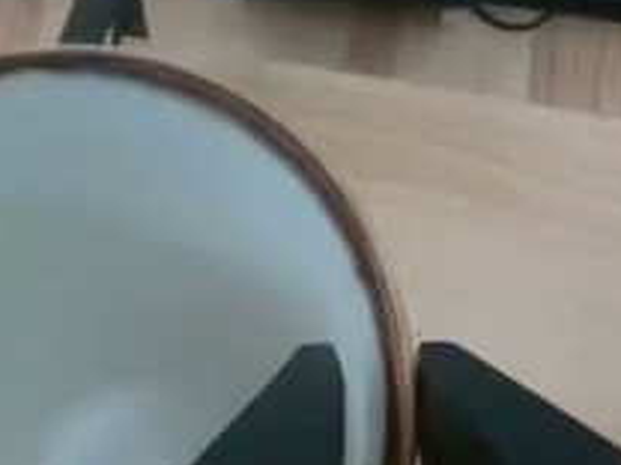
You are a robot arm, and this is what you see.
depth of the spot at pixel (52,207): 12.2 cm
lens-to-spot at pixel (314,421) distance: 8.3 cm
lens-to-spot at pixel (383,1) distance: 47.2 cm
the spot at pixel (7,278) camera range: 12.6 cm
the spot at pixel (82,132) vs the spot at pixel (604,460) nearer camera: the spot at pixel (604,460)
spatial distance the spot at pixel (7,278) to the spot at pixel (82,132): 2.3 cm
